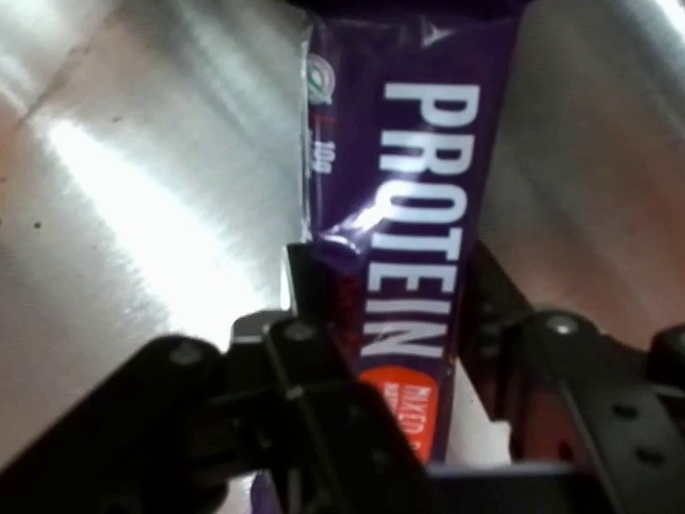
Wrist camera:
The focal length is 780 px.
- The purple packet located at (419,52) is how far from the camera (cm)?
= 13.4
- The point at (253,376) is how far from the camera (cm)?
= 12.4
- The point at (362,421) is how far from the camera (cm)?
= 9.7
- The point at (453,302) is how far from the camera (cm)?
= 15.4
- The point at (680,230) is how far from the camera (cm)?
= 16.8
- The point at (478,508) is how far from the camera (cm)?
= 9.4
- Estimate the camera's range to the point at (561,212). Give it in cm.
= 16.7
- Next, the distance between the point at (680,230) and the purple packet located at (419,52). Give it in cm.
= 7.1
